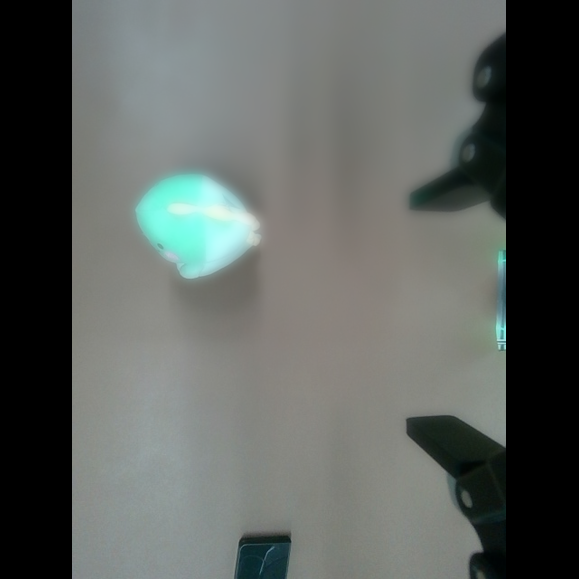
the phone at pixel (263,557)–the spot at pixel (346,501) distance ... 16.0 centimetres
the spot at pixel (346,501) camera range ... 60.0 centimetres
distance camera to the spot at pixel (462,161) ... 11.3 centimetres
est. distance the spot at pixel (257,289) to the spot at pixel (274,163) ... 21.0 centimetres
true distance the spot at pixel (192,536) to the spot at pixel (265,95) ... 71.4 centimetres
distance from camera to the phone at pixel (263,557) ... 55.2 centimetres
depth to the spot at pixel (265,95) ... 57.1 centimetres
